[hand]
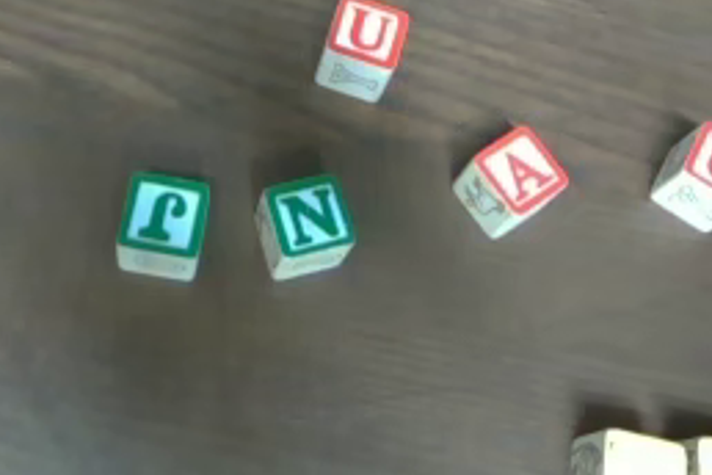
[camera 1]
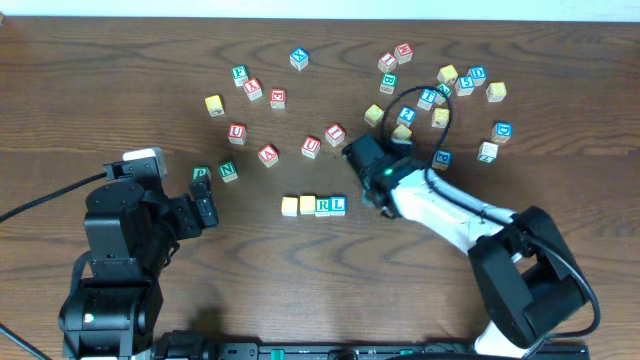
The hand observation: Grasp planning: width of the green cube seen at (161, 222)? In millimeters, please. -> Something like 30mm.
